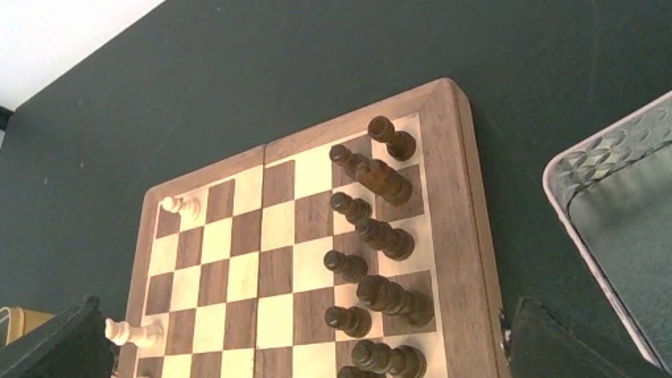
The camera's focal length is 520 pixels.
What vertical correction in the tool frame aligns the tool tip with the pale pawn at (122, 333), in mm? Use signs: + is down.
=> +193
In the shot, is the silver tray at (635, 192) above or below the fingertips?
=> above
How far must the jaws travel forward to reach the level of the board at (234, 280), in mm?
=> 202
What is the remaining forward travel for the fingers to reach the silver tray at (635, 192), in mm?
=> 138
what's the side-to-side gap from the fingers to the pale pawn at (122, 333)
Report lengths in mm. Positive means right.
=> -124
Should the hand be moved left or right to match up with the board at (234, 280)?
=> left
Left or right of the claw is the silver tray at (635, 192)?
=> right
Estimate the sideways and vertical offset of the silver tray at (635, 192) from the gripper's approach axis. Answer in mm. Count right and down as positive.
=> (+154, +50)
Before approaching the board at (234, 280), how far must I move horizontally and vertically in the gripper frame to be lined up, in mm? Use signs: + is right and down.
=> (-47, +159)
